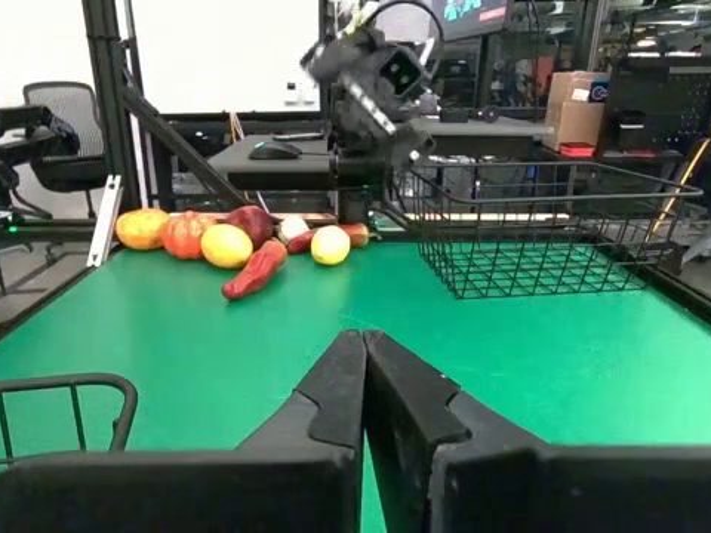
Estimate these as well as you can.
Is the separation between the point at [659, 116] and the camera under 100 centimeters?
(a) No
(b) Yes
a

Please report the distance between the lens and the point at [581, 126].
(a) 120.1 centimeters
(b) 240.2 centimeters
b

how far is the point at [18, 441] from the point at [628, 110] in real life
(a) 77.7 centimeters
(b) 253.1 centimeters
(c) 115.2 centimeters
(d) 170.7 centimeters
b

